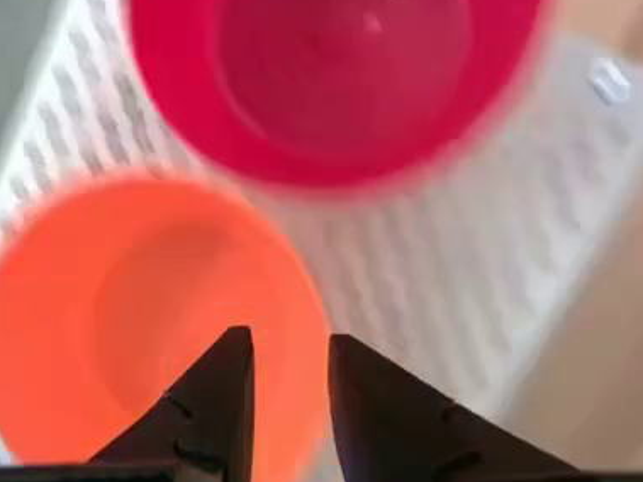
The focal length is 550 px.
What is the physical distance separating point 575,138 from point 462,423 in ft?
0.520

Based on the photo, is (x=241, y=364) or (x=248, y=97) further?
(x=248, y=97)

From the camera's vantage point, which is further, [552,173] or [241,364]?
[552,173]

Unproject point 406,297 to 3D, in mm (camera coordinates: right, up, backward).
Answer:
(30, -21, -208)

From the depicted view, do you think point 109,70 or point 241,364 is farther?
point 109,70

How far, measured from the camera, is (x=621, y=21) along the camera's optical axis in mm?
330

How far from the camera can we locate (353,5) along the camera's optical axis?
201 millimetres

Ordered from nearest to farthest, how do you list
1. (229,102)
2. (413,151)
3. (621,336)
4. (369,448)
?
(369,448) → (413,151) → (229,102) → (621,336)

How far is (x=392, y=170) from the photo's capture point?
169 mm

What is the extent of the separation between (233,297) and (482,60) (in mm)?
116

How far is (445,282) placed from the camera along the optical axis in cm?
20.7

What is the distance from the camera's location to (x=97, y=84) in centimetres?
20.7

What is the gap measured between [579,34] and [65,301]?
12.09 inches

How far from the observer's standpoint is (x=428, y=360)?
209 mm

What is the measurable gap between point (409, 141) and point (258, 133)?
0.052 m

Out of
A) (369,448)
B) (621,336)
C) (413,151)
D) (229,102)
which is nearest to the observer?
(369,448)

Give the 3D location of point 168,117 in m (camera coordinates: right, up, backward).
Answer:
(-0.046, 0.037, -0.161)

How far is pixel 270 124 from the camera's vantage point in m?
0.201

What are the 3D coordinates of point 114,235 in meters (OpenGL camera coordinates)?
(-0.073, 0.002, -0.186)

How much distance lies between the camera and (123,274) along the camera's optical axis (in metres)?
0.196

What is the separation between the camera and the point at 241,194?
0.678 ft

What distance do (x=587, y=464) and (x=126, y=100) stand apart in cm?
33.1

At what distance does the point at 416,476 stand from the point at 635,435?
33.9 centimetres
